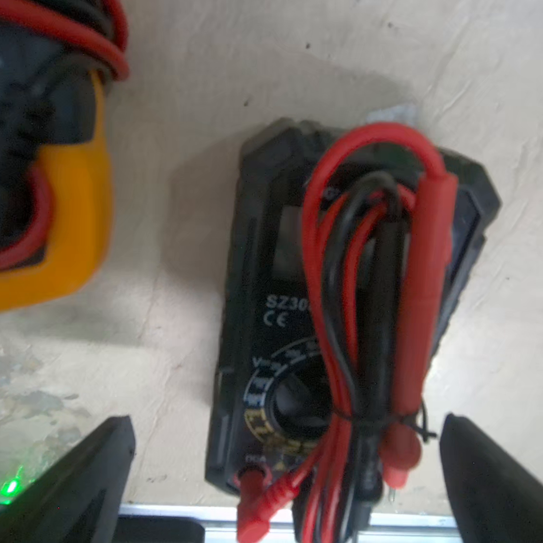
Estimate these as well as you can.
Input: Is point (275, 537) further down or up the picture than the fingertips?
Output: down
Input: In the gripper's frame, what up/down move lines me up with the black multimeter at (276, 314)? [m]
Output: 0.035 m up
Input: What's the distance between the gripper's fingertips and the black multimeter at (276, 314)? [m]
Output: 0.036 m
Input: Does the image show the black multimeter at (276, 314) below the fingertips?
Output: no
